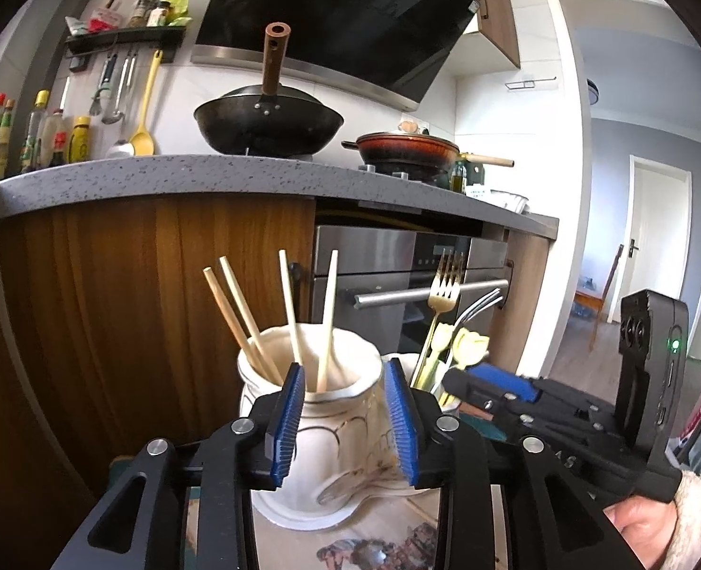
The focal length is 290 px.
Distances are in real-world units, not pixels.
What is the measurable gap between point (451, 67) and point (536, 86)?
1.478 ft

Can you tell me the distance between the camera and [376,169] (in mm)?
830

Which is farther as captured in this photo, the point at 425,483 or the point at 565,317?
the point at 565,317

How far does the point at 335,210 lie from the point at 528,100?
45.62 inches

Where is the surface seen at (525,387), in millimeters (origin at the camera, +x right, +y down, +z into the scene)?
(124, 70, 170)

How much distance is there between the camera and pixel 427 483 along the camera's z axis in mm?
67

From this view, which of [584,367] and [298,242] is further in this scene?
[584,367]

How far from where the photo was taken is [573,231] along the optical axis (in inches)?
34.59

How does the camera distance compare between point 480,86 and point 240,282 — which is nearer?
point 240,282

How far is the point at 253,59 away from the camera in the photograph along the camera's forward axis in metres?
0.667

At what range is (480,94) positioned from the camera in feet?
3.639

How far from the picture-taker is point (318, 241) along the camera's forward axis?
1.351 ft

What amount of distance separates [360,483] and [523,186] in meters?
1.270

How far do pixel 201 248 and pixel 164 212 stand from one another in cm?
6.6

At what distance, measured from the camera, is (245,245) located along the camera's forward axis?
354 mm

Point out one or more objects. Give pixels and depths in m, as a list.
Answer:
- gold fork (443,297): 0.264 m
- black wok (267,126): 0.496 m
- grey stone countertop (251,174): 0.306 m
- steel oven (393,269): 0.511 m
- cream chopstick vase (318,411): 0.134 m
- red pan (405,148): 0.723 m

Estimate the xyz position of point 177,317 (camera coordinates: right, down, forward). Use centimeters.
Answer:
(-22.0, 3.9, 32.4)

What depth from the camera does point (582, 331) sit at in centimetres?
210.4
